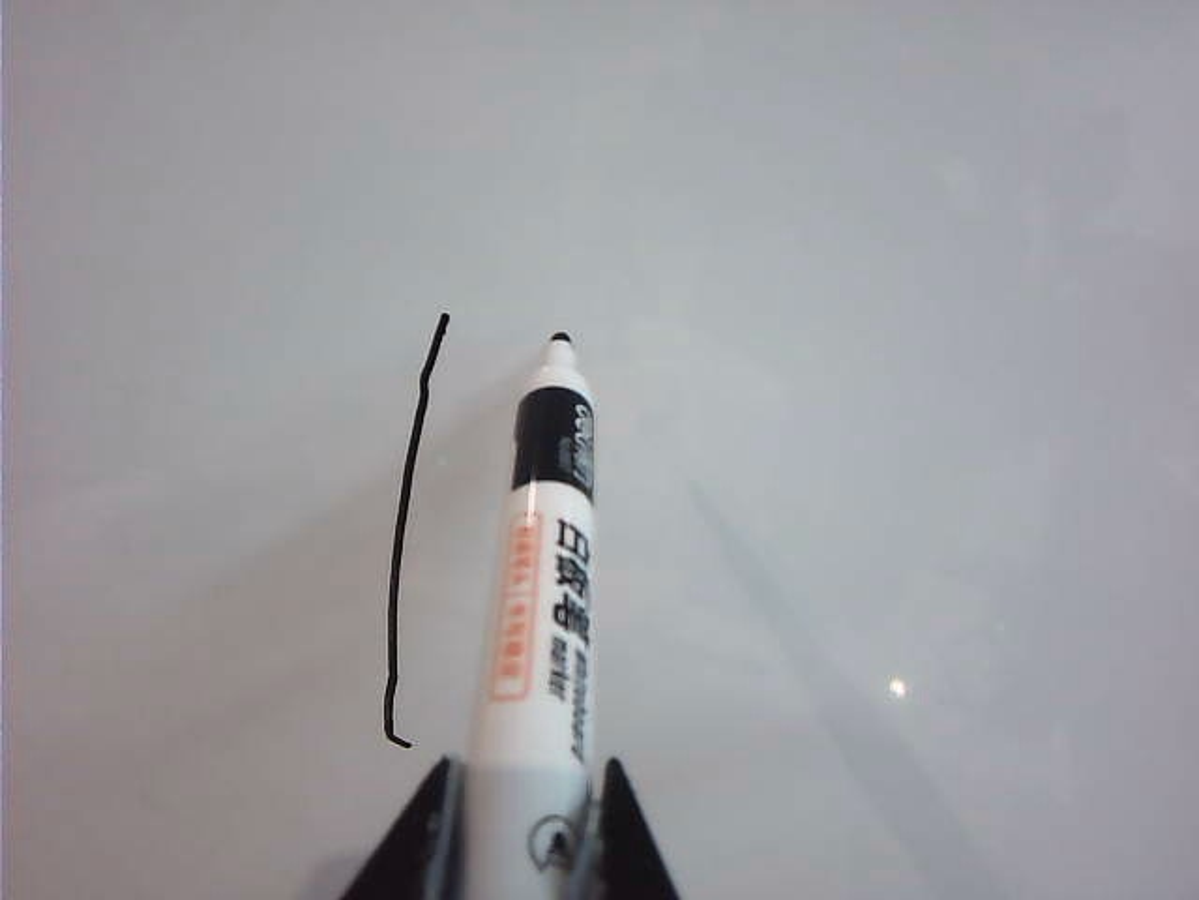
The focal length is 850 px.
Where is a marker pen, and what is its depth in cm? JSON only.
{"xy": [531, 735], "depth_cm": 9.5}
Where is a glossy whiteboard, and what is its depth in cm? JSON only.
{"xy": [875, 533], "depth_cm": 19.6}
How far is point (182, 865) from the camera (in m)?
0.302
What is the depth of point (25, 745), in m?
0.312
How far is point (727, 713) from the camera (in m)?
0.219
